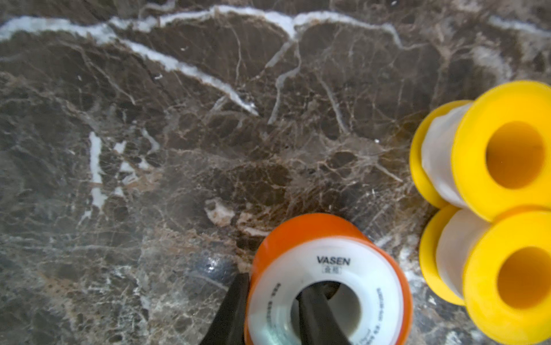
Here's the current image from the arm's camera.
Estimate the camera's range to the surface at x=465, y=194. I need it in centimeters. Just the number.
8.2
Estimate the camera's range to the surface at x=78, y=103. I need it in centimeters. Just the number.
10.6
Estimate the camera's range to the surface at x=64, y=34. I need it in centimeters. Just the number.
10.4
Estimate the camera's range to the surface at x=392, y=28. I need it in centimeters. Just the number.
10.4
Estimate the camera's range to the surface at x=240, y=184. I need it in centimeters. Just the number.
10.8
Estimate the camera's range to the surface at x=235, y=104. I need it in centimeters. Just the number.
10.6
